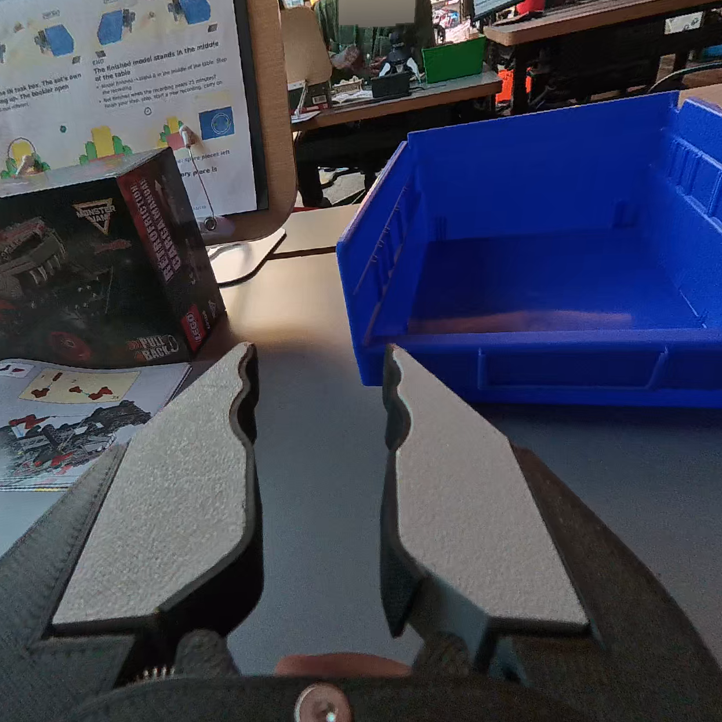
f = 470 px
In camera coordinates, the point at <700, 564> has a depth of 0.183 m.
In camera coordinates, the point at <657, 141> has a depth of 0.420 m.
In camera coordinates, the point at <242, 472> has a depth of 0.084 m.
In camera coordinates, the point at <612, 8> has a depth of 1.427 m.
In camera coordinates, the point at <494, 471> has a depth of 0.089 m.
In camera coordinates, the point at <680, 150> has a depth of 0.380 m.
